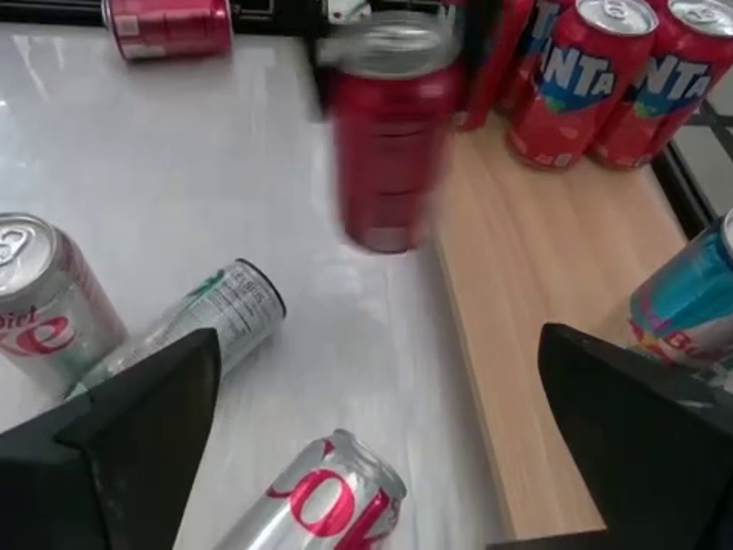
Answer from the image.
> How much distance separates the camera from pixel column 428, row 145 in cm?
23.5
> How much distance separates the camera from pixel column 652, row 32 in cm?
33.5
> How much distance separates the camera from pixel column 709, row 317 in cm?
23.6
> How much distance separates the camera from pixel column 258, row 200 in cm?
43.1
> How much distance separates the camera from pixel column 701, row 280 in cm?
23.5
